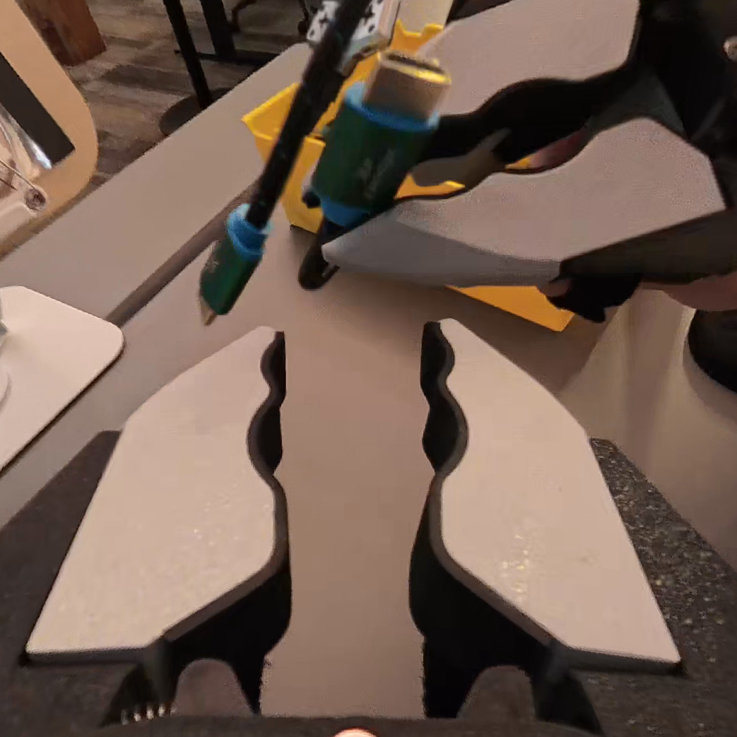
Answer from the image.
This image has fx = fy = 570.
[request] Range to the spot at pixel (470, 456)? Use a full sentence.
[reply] From the lens, the spot at pixel (470, 456) is about 0.09 meters away.
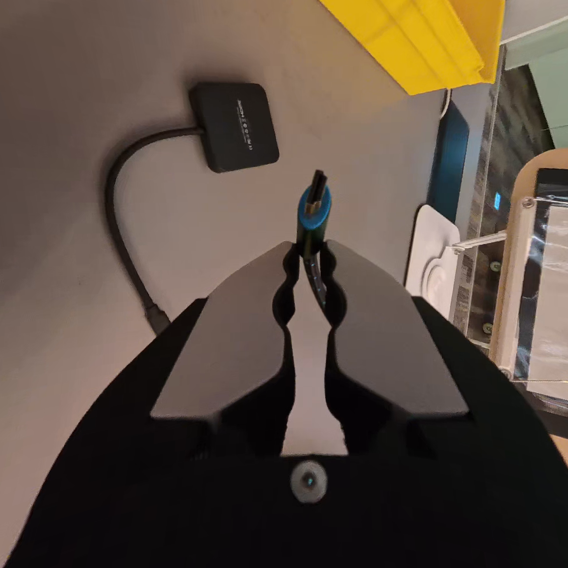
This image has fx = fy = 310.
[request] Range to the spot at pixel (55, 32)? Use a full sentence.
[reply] From the lens, the spot at pixel (55, 32) is about 0.17 meters away.
